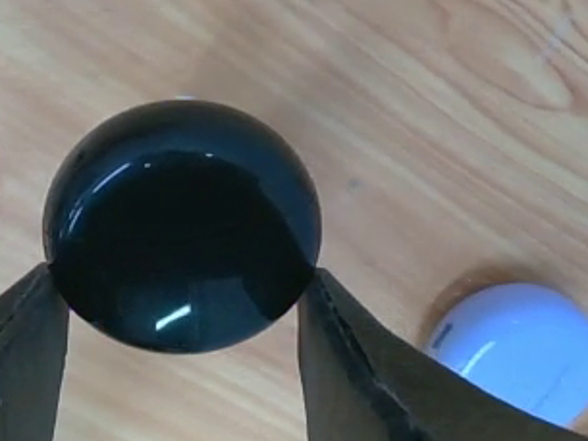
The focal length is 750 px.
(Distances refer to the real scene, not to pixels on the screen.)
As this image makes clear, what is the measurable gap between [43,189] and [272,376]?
8.8cm

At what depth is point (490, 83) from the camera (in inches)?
7.90

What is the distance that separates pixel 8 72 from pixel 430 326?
139 millimetres

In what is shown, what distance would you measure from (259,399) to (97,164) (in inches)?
4.91

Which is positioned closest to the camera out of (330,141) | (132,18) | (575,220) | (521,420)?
(521,420)

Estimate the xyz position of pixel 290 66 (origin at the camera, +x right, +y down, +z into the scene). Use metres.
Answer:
(-0.001, -0.039, 0.189)

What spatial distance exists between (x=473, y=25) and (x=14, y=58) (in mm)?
115

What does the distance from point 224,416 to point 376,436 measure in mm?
158

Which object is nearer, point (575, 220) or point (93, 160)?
point (93, 160)

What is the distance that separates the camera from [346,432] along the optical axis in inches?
3.77

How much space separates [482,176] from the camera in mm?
211

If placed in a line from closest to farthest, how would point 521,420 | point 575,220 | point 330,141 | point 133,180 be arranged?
point 521,420, point 133,180, point 330,141, point 575,220

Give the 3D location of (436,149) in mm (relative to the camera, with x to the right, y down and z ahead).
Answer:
(38, -19, 206)

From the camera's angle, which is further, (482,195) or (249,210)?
(482,195)

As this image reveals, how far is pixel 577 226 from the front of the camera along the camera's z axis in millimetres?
224

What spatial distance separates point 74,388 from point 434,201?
116 millimetres

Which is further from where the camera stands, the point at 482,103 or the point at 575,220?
the point at 575,220

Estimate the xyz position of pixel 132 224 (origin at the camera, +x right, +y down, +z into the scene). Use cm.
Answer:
(-2.8, 0.1, 12.6)

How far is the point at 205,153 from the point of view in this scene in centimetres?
12.4

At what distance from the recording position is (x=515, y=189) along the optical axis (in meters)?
0.215

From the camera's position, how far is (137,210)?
125 mm

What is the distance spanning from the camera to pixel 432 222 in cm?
21.5

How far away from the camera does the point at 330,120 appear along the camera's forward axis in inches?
7.74
